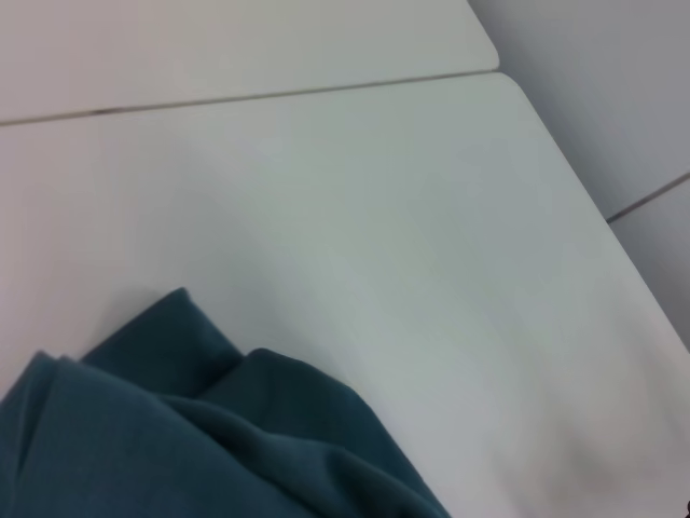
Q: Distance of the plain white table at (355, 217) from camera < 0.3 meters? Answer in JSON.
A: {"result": false}
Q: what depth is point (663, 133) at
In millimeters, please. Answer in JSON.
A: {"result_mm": 648}
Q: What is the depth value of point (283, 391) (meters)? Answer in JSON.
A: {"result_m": 0.350}
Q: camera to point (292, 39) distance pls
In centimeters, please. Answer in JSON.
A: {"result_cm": 52.0}
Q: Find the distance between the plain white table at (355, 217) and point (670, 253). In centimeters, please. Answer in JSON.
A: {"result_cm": 38.6}
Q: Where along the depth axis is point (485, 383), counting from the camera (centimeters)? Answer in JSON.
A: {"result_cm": 46.9}
